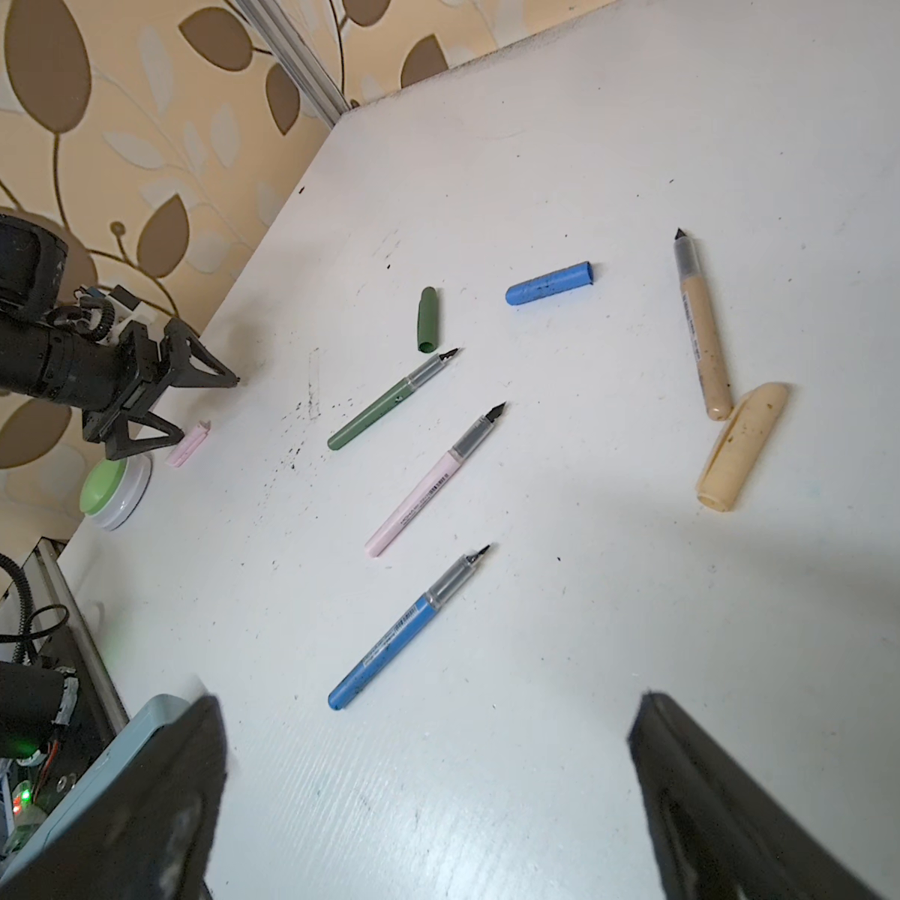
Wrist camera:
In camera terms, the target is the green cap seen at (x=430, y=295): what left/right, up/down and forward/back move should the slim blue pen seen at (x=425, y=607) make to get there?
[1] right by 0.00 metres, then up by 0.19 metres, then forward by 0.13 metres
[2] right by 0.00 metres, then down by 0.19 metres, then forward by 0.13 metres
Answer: [1] right by 0.00 metres, then up by 0.19 metres, then forward by 0.13 metres
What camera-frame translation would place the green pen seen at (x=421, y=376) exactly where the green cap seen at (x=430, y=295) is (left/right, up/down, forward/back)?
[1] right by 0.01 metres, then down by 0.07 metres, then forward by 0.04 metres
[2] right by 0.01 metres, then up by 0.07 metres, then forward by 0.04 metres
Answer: [2] right by 0.01 metres, then up by 0.07 metres, then forward by 0.04 metres
